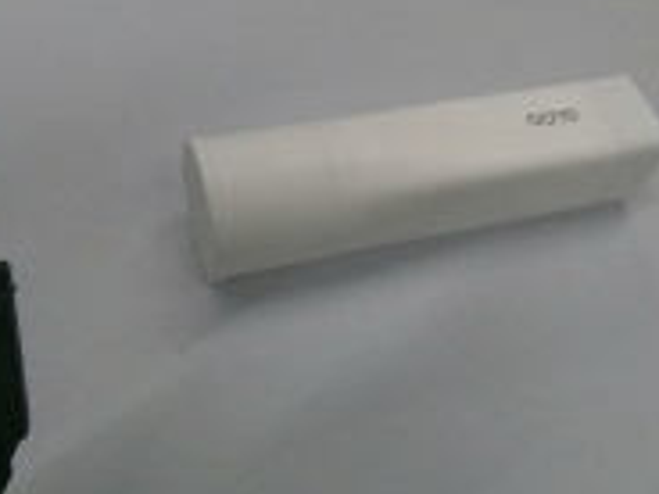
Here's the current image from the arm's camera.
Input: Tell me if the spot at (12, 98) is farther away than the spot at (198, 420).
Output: Yes.
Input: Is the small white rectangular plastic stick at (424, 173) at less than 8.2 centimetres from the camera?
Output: No.
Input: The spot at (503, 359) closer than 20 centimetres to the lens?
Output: Yes.
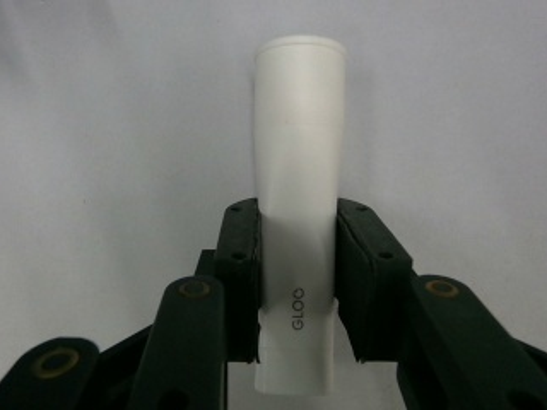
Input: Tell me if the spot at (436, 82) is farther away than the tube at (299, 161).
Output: Yes.
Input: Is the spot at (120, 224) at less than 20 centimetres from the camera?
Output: Yes.
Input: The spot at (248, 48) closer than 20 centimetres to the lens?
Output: Yes.
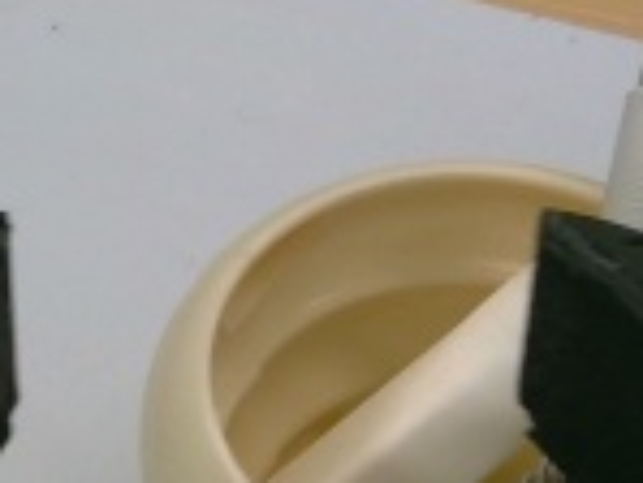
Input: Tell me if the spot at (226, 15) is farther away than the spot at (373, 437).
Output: Yes.
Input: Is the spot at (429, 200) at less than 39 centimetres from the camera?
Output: Yes.
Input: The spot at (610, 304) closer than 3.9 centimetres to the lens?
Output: No.
